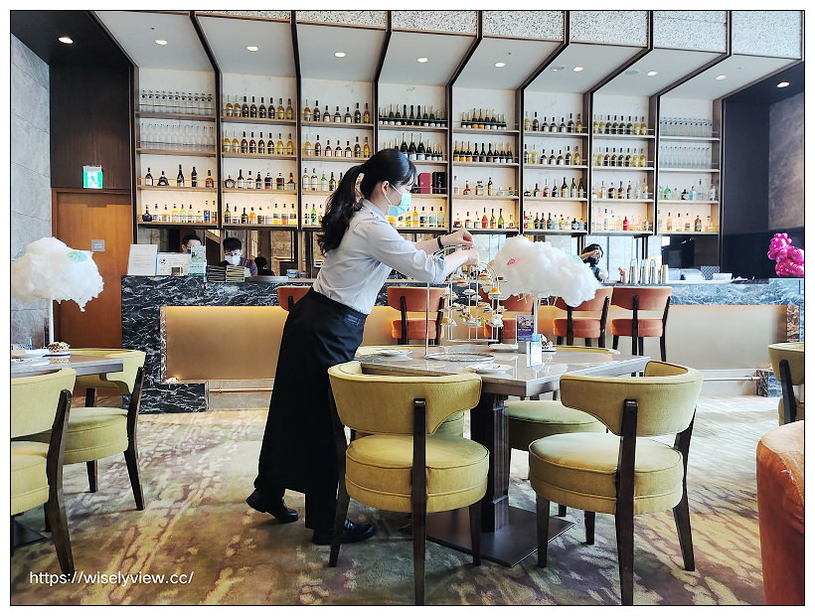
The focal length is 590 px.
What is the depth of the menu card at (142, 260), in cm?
499.7
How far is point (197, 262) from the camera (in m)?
5.006
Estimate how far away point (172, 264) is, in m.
4.986
